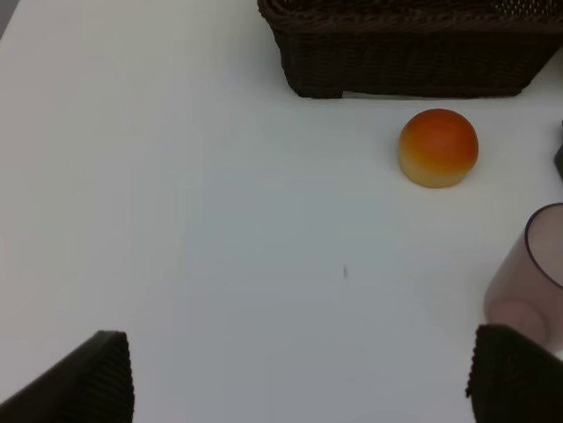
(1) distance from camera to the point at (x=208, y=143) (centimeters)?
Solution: 49.3cm.
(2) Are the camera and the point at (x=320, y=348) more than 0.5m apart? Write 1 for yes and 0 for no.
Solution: 0
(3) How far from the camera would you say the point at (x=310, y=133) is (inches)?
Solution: 19.8in.
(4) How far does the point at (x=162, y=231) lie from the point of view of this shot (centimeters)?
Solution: 43.6cm.
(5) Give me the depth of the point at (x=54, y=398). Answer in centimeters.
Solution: 9.0cm.
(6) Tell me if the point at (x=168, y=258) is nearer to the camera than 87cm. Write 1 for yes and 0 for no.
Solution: 1
